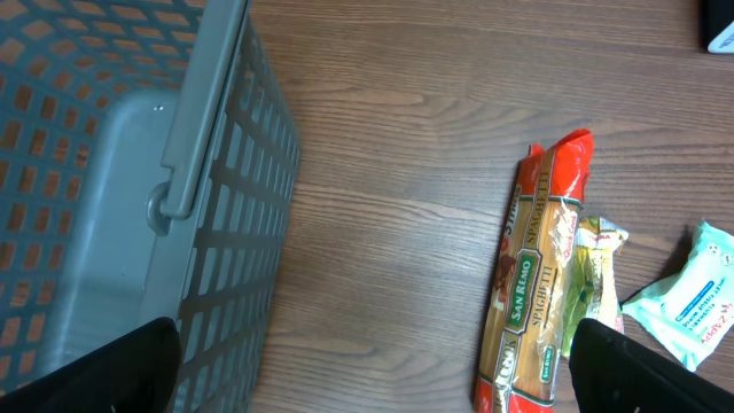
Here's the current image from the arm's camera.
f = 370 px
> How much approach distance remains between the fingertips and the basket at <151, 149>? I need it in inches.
13.5 inches
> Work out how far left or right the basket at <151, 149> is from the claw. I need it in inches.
left: 9.9 inches
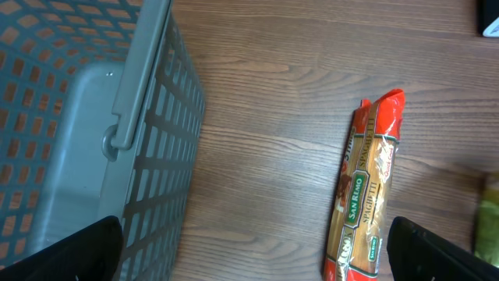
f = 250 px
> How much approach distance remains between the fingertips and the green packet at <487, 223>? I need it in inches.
7.8 inches
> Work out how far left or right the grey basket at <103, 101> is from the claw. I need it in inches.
left: 10.3 inches
